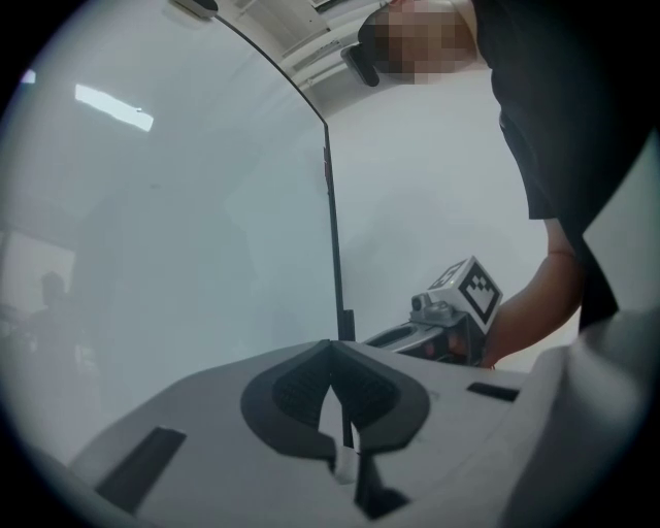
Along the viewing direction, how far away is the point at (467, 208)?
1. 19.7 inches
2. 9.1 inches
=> 1. 19.7 inches
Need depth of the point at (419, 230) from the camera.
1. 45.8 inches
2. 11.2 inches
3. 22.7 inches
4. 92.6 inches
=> 3. 22.7 inches
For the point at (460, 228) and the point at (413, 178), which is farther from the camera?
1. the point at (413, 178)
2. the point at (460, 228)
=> 1. the point at (413, 178)
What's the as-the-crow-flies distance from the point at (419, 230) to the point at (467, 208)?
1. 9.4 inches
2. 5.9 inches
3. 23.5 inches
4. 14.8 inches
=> 1. 9.4 inches
